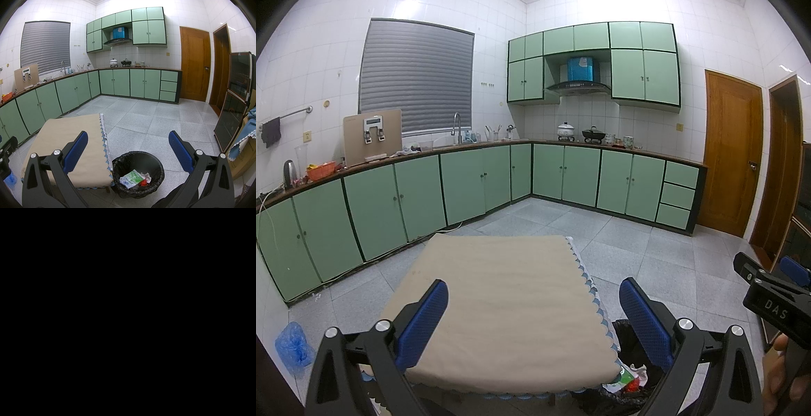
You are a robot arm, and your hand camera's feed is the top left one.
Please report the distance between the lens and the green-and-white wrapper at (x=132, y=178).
around 1.8 ft

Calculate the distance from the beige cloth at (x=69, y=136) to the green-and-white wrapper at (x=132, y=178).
around 1.7 ft

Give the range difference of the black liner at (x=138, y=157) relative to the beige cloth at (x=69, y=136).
around 0.4 ft

